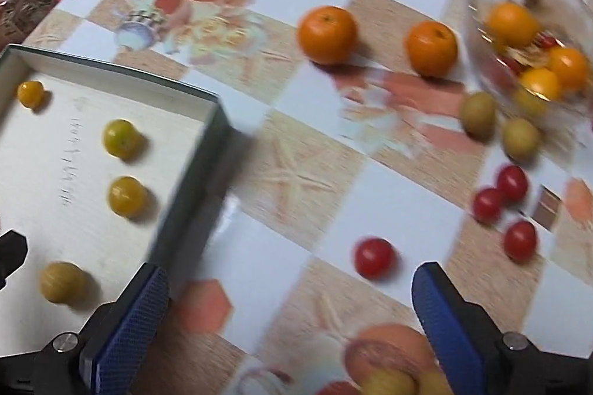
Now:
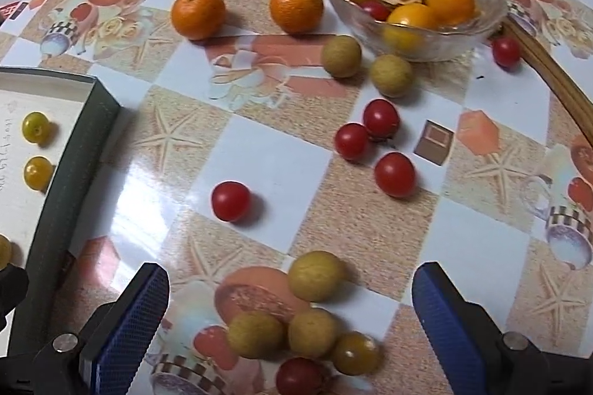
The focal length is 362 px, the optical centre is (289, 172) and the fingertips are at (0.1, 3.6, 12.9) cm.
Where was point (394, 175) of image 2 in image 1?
[522, 242]
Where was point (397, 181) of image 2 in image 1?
[523, 247]
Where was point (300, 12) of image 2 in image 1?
[442, 58]
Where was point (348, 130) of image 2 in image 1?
[487, 194]
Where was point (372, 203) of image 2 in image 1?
[495, 264]
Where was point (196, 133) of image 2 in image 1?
[327, 174]
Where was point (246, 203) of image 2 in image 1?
[388, 261]
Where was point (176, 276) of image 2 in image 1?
[299, 328]
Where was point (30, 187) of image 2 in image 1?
[114, 212]
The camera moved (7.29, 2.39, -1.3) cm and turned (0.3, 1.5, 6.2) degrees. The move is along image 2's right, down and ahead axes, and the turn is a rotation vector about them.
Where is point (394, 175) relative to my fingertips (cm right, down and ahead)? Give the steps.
Same point in image 1: (522, 242)
Lens distortion: too large to triangulate
Depth: about 18.1 cm
Right of the camera: about 5.4 cm
Down from the camera: about 0.1 cm
From the fingertips = (right, down, depth) - fingertips = (5.4, 0.1, 18.1) - (0.1, 3.6, 12.9) = (5.3, -3.5, 5.2) cm
Between the fingers? no
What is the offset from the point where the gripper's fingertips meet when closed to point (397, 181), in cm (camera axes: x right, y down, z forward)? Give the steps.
Same point in image 1: (523, 247)
Lens distortion: too large to triangulate
Depth: about 18.1 cm
Right of the camera: about 5.6 cm
Down from the camera: about 0.4 cm
From the fingertips = (right, down, depth) - fingertips = (5.6, 0.4, 18.1) - (0.1, 3.6, 12.9) = (5.5, -3.2, 5.2) cm
Between the fingers? no
